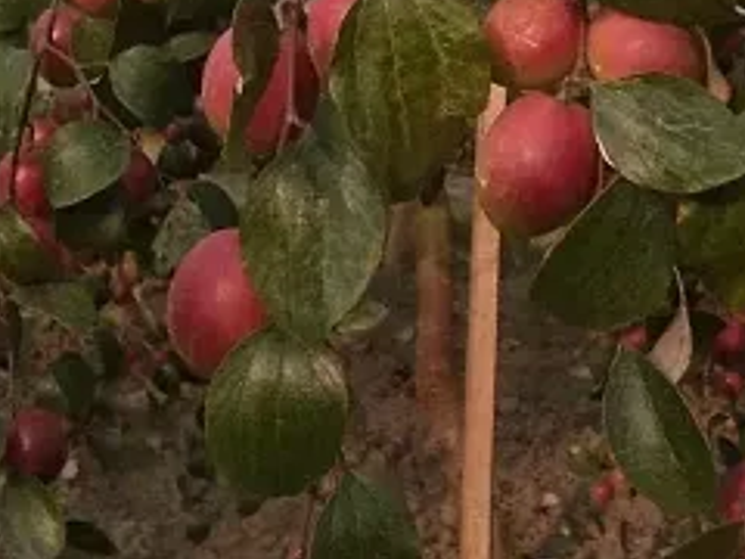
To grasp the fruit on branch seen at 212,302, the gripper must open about 2.6 cm.
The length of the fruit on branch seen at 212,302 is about 4.0 cm.
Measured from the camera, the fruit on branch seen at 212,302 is 58.7 cm away.
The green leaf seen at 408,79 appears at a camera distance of 53.1 cm.
